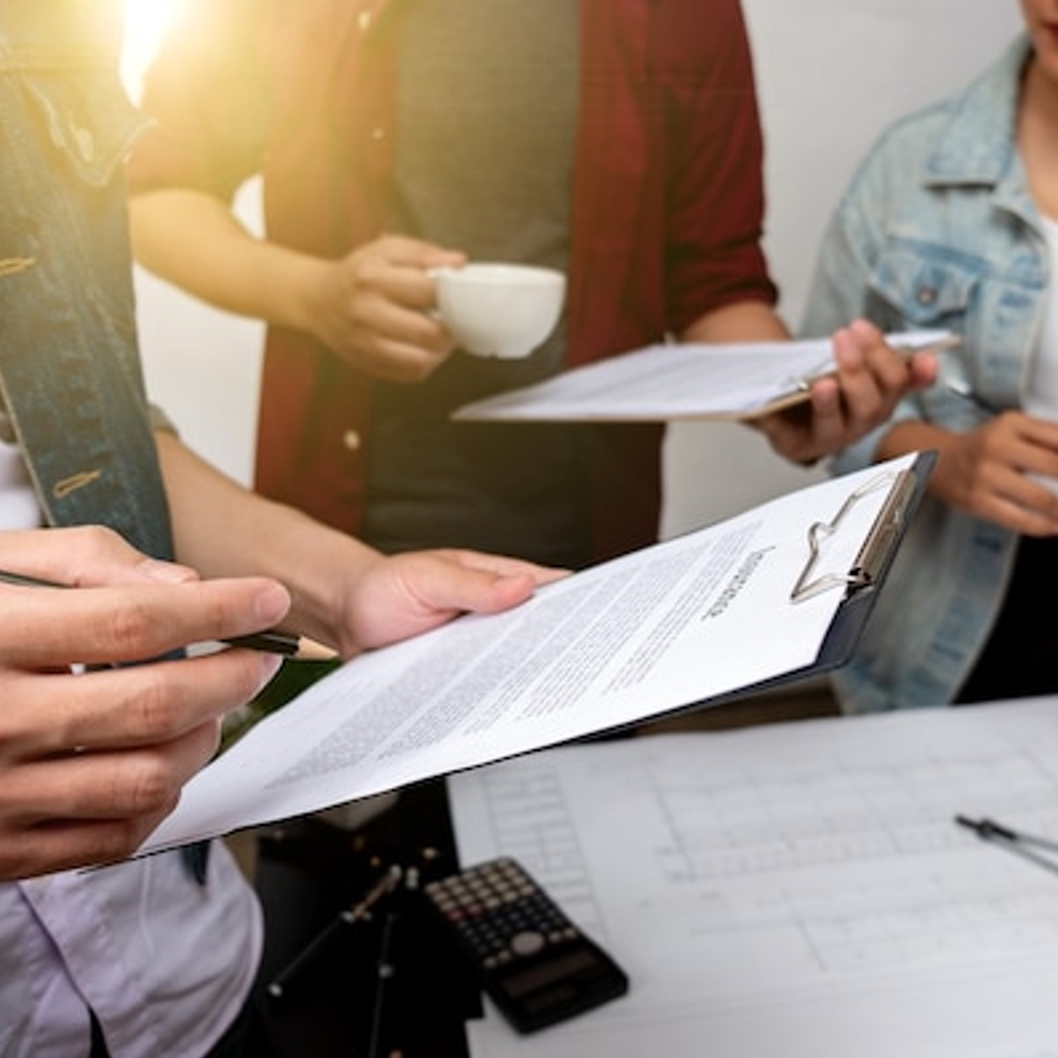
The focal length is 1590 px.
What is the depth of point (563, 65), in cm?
102.0
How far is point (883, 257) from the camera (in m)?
1.175
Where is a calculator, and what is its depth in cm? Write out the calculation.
Pixel: (523, 944)
Edges: (443, 878), (595, 1006)
Apparent size = sqrt((595 - 443)^2 + (1006 - 878)^2) = 199 px
True size ≈ 10.2 cm
Depth = focal length * true size / apparent size = 1590 * 10.2 / 199 = 81.5 cm
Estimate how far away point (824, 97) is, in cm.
112.9
